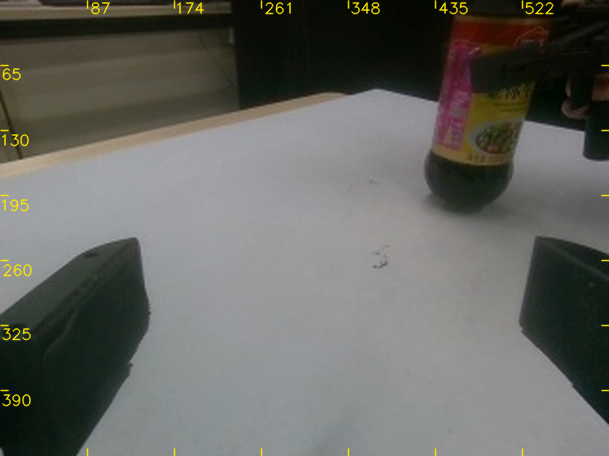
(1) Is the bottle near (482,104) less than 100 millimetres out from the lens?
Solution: no
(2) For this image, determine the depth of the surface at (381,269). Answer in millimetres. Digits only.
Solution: 265
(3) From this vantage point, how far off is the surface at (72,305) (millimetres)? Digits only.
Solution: 67
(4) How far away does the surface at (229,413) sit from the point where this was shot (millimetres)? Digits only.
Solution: 170
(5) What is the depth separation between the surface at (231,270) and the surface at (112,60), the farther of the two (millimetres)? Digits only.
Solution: 1198
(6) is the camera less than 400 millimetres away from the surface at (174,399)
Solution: yes
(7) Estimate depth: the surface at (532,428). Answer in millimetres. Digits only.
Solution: 173
